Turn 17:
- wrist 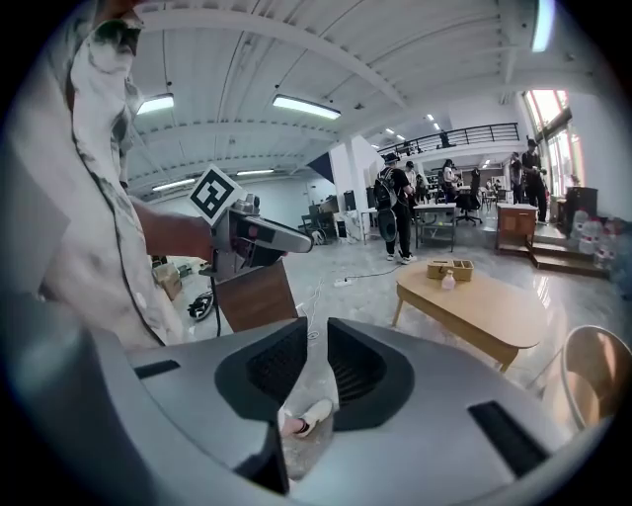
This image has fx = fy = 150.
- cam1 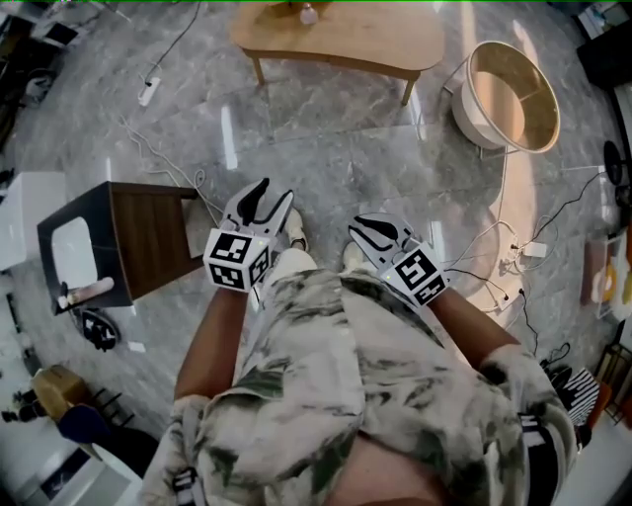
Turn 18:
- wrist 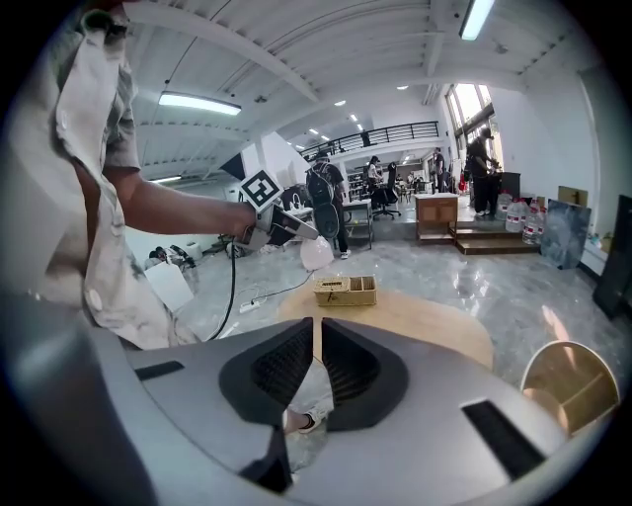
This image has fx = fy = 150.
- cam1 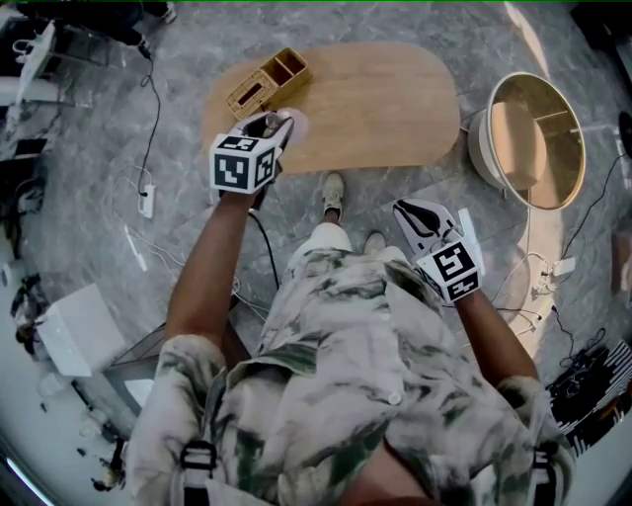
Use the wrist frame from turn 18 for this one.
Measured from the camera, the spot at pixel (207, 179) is 4.71 m away.
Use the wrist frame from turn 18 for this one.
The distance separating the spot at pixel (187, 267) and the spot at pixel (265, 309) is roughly 4.19 m.
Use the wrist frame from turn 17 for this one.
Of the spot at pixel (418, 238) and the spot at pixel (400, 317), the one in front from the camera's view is the spot at pixel (400, 317).
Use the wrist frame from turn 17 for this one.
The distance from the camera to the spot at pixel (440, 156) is 5.74 m.
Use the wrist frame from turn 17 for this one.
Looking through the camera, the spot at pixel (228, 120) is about 2.05 m away.
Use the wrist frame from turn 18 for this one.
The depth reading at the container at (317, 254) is 0.35 m.
